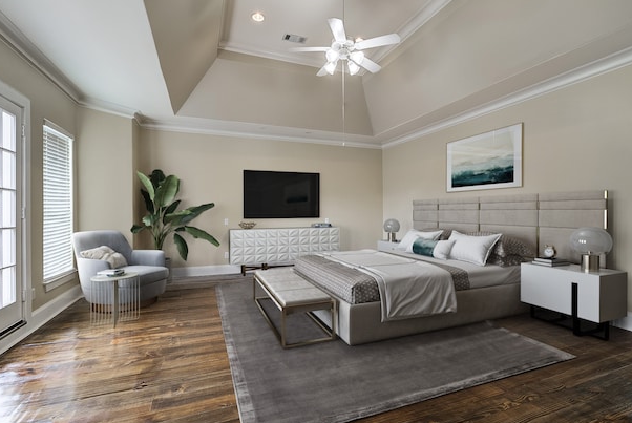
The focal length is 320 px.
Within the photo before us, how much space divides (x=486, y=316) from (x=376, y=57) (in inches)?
149

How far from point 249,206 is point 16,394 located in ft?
14.0

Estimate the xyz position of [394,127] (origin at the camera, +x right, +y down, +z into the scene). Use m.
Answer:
(1.43, -1.52, 5.73)

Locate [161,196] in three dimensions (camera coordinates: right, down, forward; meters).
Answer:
(-2.44, -0.23, 5.04)

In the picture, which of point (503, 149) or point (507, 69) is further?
point (503, 149)

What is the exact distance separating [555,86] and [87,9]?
4684mm

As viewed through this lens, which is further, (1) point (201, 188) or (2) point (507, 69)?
(1) point (201, 188)

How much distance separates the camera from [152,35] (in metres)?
2.80

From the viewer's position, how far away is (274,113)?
17.9 feet

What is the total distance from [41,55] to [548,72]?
531 centimetres

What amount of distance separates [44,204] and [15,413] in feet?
8.08

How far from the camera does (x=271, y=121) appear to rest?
18.3 ft

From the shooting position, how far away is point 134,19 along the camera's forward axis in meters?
2.57

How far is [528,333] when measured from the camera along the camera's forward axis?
306cm

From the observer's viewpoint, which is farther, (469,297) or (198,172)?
(198,172)

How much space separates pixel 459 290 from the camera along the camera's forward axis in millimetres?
3223

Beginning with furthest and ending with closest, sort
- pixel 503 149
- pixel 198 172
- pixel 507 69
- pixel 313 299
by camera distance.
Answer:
pixel 198 172 → pixel 503 149 → pixel 507 69 → pixel 313 299

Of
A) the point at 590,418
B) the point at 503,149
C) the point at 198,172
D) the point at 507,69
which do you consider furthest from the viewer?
the point at 198,172

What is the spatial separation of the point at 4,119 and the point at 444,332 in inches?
177

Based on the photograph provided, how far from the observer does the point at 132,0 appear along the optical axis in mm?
2339

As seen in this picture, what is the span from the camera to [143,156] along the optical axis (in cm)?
551

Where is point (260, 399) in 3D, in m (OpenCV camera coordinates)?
(-0.35, 1.21, 2.02)

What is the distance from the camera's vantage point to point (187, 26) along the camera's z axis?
3.26m
